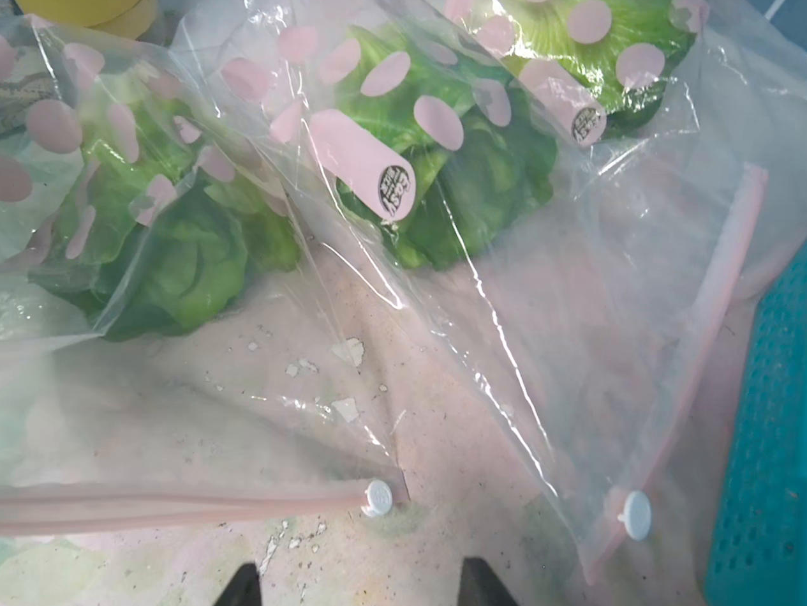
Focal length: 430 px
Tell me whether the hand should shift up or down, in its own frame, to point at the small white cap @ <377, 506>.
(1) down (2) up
1

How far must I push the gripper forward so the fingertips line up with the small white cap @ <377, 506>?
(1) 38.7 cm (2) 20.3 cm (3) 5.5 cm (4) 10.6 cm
4

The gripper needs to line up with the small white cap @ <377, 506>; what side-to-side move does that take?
right 1.2 cm

